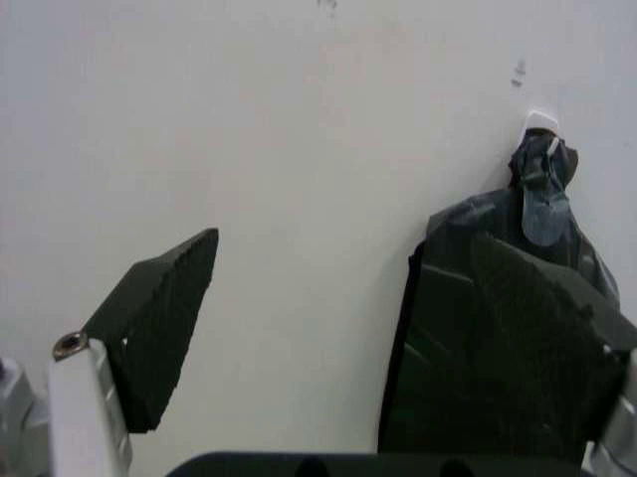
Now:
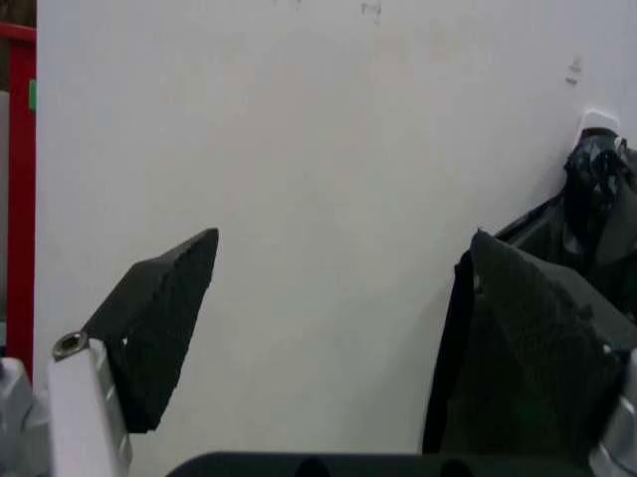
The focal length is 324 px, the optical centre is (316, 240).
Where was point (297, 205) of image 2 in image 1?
[254, 199]
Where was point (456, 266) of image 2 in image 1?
[410, 258]
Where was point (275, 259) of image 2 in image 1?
[233, 253]
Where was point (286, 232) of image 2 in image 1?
[243, 226]
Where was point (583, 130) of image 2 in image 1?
[527, 130]
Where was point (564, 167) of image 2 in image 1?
[509, 164]
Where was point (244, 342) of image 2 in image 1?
[202, 337]
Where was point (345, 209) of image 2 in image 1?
[303, 203]
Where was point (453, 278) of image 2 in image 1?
[407, 269]
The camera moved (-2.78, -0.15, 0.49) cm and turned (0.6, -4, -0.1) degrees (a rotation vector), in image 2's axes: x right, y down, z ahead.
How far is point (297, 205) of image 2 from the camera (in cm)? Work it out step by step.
In image 1: (254, 199)
Lens distortion: small, but non-square pixels can throw off triangulation
Depth ~ 46.4 cm
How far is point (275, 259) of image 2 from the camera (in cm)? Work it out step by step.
In image 1: (233, 253)
Lens distortion: small
Corrected for the turn = (233, 253) rotated by (-0.6, 4, 0.1) degrees = (257, 256)
Shift in x = 257 - 275 = -18 px
Pixels from centre = 257 - 316 = -59 px
Depth = (focal length * move right - pixels from centre * move ahead) / shift = (324 * (-2.78) - (-59) * 0.49) / (-18) = (-900.72 - (-28.91)) / (-18) = -871.81 / (-18) = 48.4 cm
